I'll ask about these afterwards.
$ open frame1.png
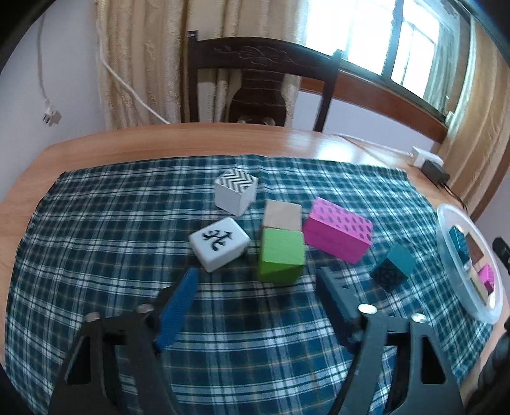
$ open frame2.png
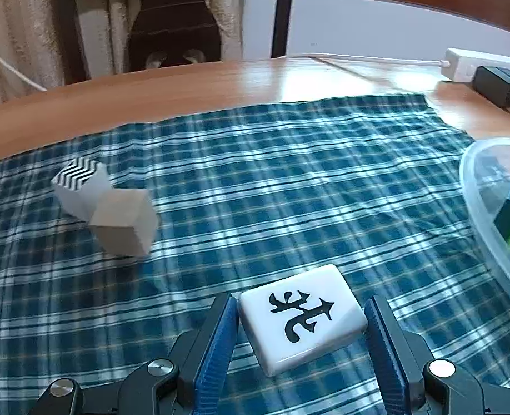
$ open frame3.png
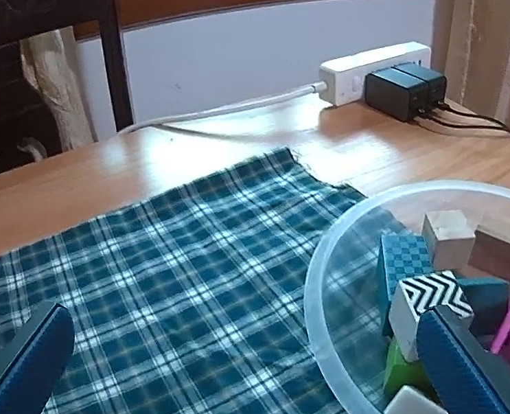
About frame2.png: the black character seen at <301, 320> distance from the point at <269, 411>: 0.066 meters
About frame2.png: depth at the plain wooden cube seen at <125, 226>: 0.181 meters
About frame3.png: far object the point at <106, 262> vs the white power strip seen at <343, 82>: the white power strip seen at <343, 82>
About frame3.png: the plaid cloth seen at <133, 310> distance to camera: 0.261 meters
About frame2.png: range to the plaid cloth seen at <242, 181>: 0.249 meters
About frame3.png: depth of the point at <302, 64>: 0.866 meters
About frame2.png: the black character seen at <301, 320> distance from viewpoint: 0.107 meters
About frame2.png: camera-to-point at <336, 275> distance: 0.120 meters
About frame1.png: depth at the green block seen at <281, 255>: 0.129 meters
